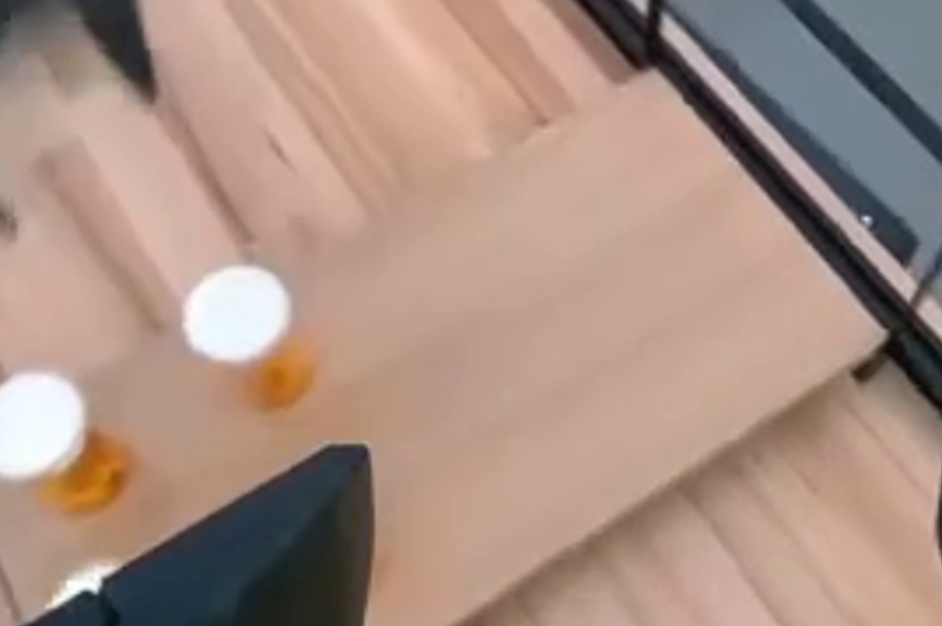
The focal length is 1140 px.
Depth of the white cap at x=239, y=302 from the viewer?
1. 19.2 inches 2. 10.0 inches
1
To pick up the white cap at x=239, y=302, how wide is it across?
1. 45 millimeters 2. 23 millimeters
1
